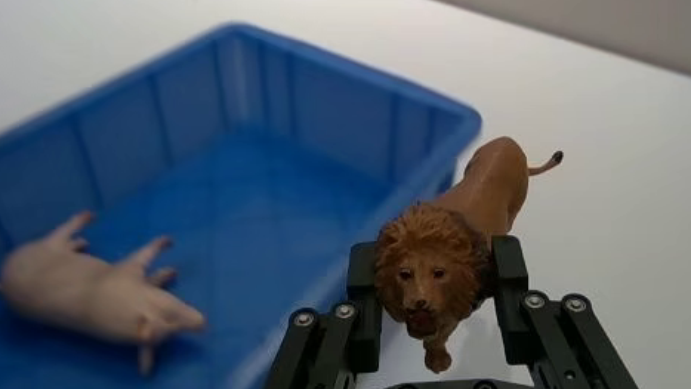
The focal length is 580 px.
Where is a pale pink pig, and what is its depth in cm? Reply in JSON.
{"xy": [55, 284], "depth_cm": 24.3}
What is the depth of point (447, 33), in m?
0.522
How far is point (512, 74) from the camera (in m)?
0.475
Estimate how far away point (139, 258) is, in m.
0.261
